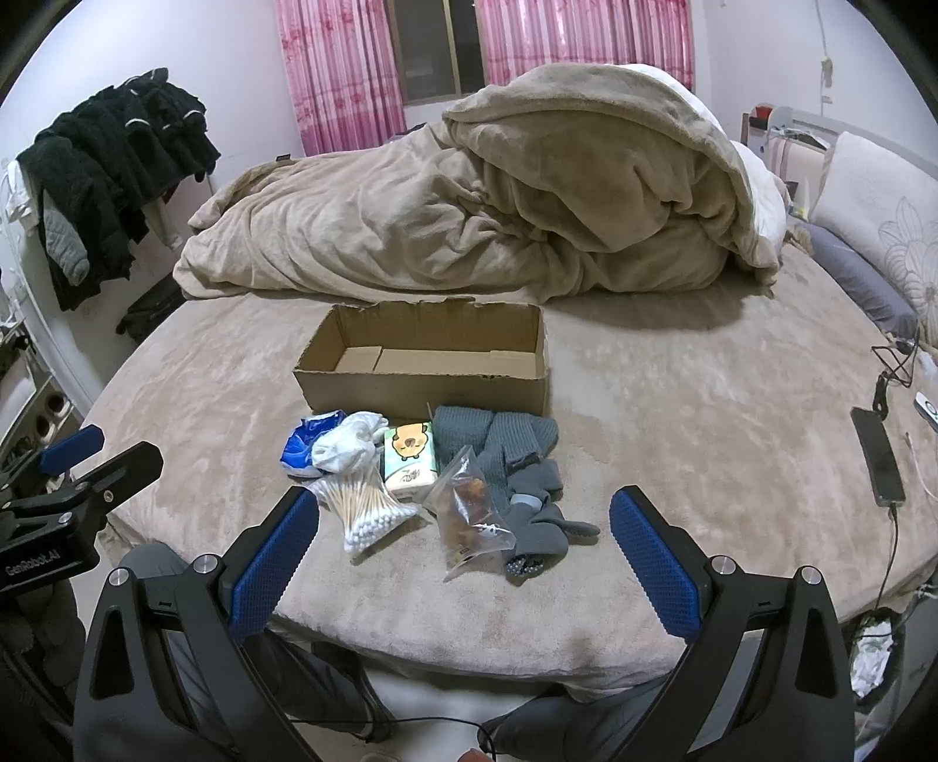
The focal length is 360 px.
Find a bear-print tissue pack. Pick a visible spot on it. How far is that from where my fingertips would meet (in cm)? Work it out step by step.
Where the fingertips would meet: at (466, 483), depth ≈ 12.9 cm
Bear-print tissue pack: at (409, 461), depth ≈ 30.7 cm
Ahead = object depth - fingertip depth = 30.7 - 12.9 = 17.8 cm
Right of the fingertips ≈ -4.8 cm
Down from the fingertips ≈ 3.0 cm
Straight-line distance = √(ahead² + right² + down²) = √(17.8² + (-4.8)² + 3.0²) = 18.7 cm
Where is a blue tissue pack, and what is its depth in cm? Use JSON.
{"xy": [301, 447], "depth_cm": 32.9}
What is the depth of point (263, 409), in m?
0.398
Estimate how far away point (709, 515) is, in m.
0.250
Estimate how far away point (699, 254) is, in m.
0.479
